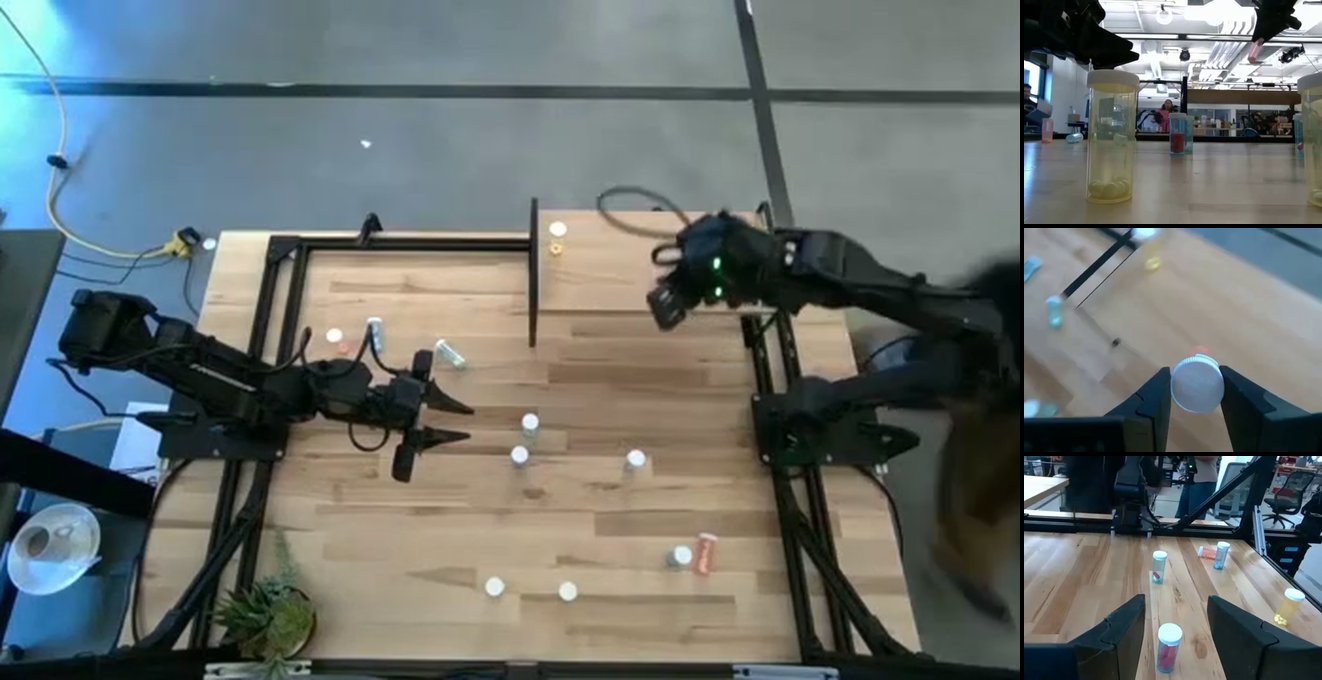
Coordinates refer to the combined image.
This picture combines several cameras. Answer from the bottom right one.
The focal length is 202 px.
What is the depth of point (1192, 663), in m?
0.26
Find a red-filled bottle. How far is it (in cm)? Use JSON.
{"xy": [1168, 646], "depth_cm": 21.6}
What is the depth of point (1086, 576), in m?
0.40
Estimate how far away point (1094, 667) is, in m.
0.04
